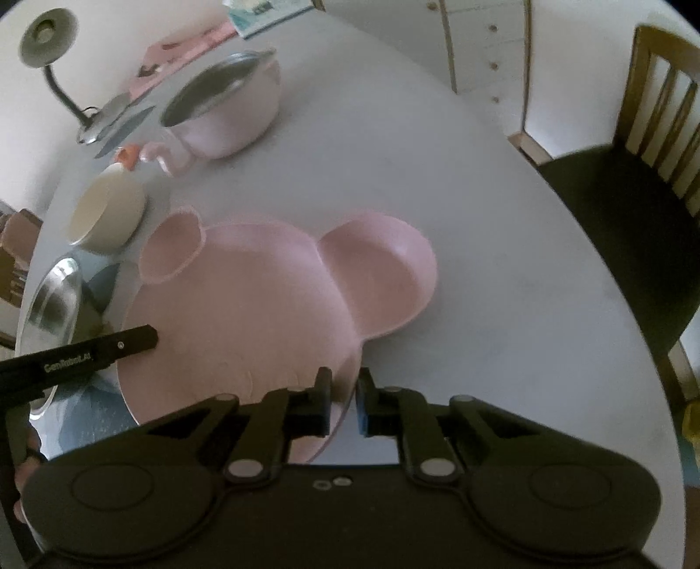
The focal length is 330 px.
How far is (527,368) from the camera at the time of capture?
158 millimetres

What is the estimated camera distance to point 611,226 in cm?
44.3

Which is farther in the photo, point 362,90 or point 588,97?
point 588,97

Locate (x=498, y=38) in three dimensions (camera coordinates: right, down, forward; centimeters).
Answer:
(44.4, -74.1, 62.8)

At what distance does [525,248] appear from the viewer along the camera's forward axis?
183 mm

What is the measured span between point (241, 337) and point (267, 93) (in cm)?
23.3

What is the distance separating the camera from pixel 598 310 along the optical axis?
15.3 centimetres

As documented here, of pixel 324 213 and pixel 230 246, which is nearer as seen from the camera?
pixel 230 246

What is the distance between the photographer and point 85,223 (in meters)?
0.303

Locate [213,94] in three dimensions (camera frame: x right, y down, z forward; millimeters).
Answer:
(-149, -234, 301)

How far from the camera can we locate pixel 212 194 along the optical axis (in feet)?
0.971

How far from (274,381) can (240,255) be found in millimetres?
84

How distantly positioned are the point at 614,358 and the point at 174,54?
106.9cm

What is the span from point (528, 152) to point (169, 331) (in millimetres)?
1335

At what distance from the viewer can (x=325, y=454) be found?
0.576ft

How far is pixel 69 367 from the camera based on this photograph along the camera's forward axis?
0.134 meters

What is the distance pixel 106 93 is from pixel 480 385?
119.5 centimetres

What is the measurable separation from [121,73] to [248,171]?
894 mm

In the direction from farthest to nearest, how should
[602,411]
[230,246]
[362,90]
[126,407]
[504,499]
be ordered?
[362,90] > [126,407] > [230,246] > [602,411] > [504,499]

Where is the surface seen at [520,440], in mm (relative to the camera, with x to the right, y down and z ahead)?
(40, 32, 61)

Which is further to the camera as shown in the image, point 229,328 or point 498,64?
point 498,64

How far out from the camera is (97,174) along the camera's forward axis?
0.468 m

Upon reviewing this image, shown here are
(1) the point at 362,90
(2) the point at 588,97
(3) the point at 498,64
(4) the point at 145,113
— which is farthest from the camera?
(3) the point at 498,64
